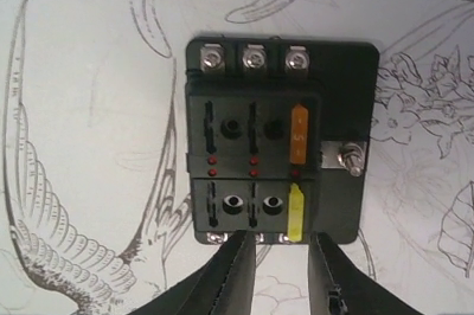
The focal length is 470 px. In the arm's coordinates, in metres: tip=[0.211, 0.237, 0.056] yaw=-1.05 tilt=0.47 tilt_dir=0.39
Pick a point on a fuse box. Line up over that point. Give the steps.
Fuse box: at (273, 142)
Going straight down, the gripper lands at: (268, 203)
Gap right in the image ≈ 0.002 m
Gap up in the image ≈ 0.024 m
Image right, in the arm's axes = (cos(yaw), sin(yaw)) = (cos(-1.05), sin(-1.05)) = (0.498, -0.867)
Image up, in the arm's axes = (-sin(yaw), cos(yaw)) = (0.867, 0.498)
Move = gap right · image right + gap up · image up = 0.002 · (0.498, -0.867) + 0.024 · (0.867, 0.498) = (0.022, 0.010) m
Goal = tip + move = (0.211, 0.237) + (0.022, 0.010) = (0.233, 0.247) m
Distance to move = √(0.022² + 0.010²) = 0.024 m
Lined up to begin with (within 0.02 m)? 0.024 ≥ 0.02, so no
